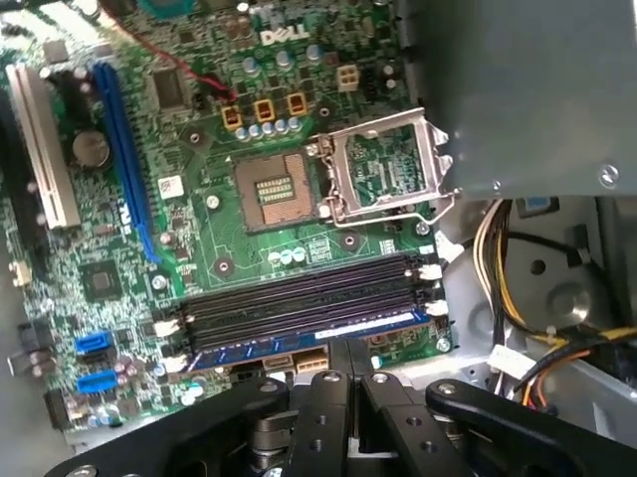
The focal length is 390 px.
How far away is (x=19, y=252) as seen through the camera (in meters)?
0.225

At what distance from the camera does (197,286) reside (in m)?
0.231

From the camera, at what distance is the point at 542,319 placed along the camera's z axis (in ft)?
0.823

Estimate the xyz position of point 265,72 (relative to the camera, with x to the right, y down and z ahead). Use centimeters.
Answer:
(-3.1, -9.7, 22.1)

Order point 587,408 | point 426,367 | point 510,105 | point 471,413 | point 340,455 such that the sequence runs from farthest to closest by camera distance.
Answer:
point 426,367
point 587,408
point 510,105
point 471,413
point 340,455

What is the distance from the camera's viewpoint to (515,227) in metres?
0.243

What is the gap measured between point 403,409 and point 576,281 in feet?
0.689

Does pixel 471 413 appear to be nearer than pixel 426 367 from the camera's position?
Yes

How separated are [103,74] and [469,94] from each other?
18.9 centimetres

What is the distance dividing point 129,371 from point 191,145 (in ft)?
0.456

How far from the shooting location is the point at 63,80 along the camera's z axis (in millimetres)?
213

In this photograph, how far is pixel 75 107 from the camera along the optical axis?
21.5 cm

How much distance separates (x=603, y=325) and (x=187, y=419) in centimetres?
26.6

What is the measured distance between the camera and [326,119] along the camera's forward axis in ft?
0.735

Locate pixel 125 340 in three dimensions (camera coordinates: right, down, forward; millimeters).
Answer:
(-115, 58, 232)

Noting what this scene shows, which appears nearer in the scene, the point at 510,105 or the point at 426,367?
the point at 510,105

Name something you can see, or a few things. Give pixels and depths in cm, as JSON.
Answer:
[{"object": "ram", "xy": [290, 339], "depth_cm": 21.9}, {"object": "open CPU socket", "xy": [274, 190], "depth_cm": 22.7}]

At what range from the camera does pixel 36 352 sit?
0.221 m
